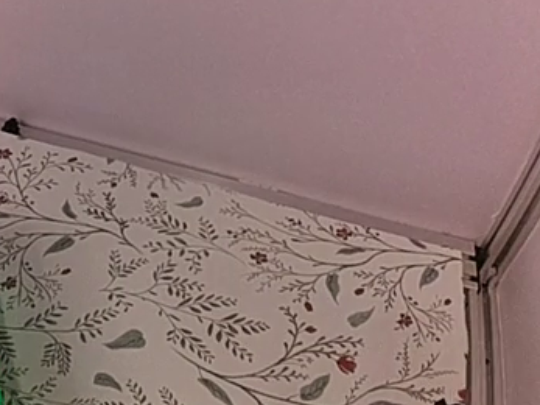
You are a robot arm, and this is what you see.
Query: Find the depth of the spot at pixel (391, 335). I need it in cm.
Result: approx. 43.6 centimeters
Query: Find the depth of the spot at pixel (336, 264). I need it in cm.
Result: approx. 48.7 centimeters
Query: Find the depth of the spot at pixel (484, 268). I need it in cm.
Result: approx. 53.5 centimeters
Query: Find the depth of the spot at pixel (35, 331). I need it in cm.
Result: approx. 38.1 centimeters
Query: Find the depth of the spot at pixel (332, 234). I need it in cm.
Result: approx. 51.5 centimeters
Query: Find the depth of the spot at pixel (271, 28). I need it in cm.
Result: approx. 45.6 centimeters
Query: From the camera, how far is the spot at pixel (259, 388)? I need it in cm.
Result: approx. 38.3 centimeters
